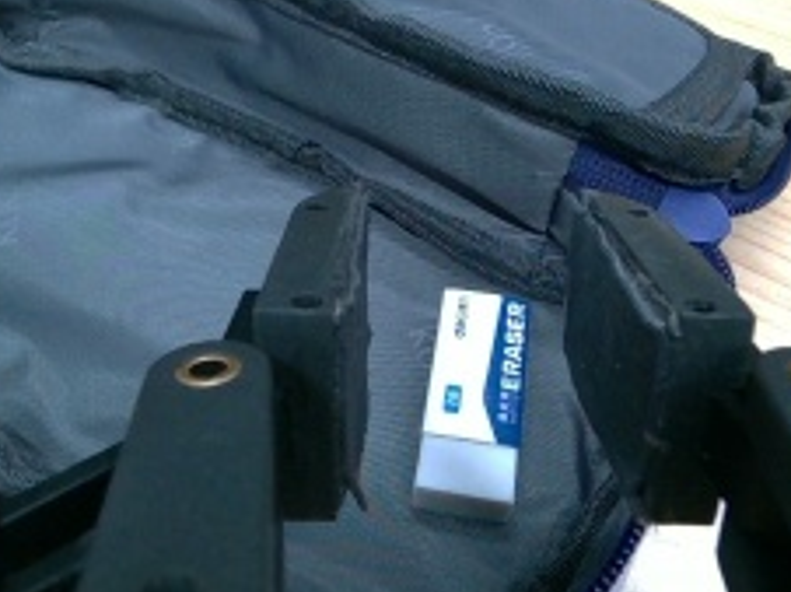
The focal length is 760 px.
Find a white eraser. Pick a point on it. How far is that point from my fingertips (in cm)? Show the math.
Where the fingertips would meet: at (468, 271), depth ≈ 11.2 cm
White eraser: at (477, 369), depth ≈ 14.4 cm
Forward = object depth - fingertip depth = 14.4 - 11.2 = 3.2 cm
Right of the fingertips ≈ 0.4 cm
Down from the fingertips ≈ 2.0 cm
Total distance = sqrt(forward^2 + right^2 + down^2) = sqrt(3.2^2 + 0.4^2 + 2.0^2) = 3.8 cm
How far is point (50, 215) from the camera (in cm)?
17.3
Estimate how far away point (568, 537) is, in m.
0.133
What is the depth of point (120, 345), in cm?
15.2
